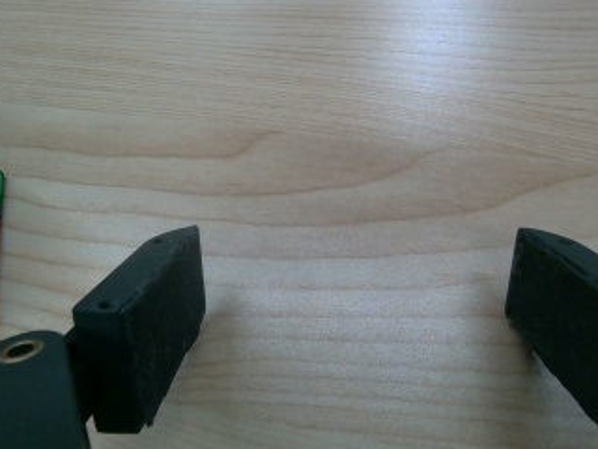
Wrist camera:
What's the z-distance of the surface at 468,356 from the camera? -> 4 inches
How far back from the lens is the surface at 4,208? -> 5 inches
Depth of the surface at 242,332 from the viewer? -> 4 inches
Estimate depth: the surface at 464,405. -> 4 inches
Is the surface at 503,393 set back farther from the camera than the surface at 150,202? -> no
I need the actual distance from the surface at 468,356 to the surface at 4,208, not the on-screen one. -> 6 inches
